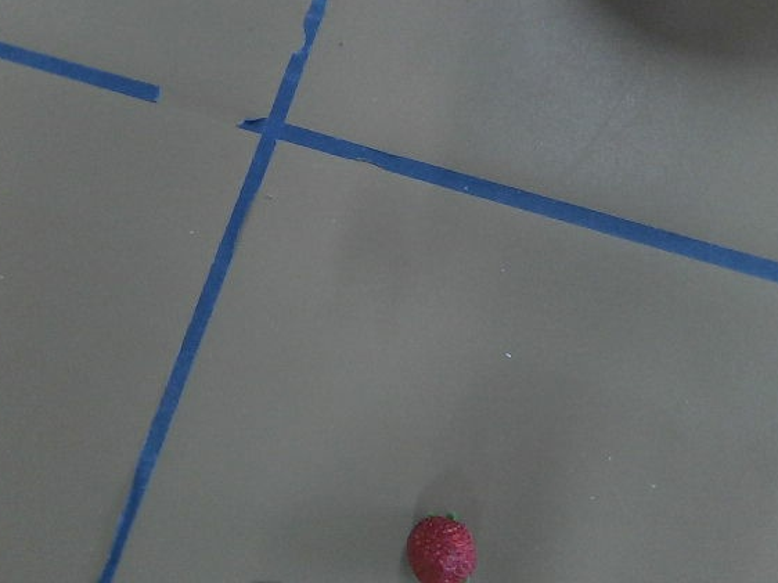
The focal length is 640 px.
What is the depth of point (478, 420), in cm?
31.6
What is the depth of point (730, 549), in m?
0.296
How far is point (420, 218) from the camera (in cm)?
33.5
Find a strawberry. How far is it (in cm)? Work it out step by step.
Location: (442, 554)
Opposite edges: (407, 549), (475, 549)
Size in the image = 475 - 407 = 68 px
Real size ~ 3.1 cm
Depth = focal length * real size / size in the image = 640 * 3.1 / 68 = 29.2 cm
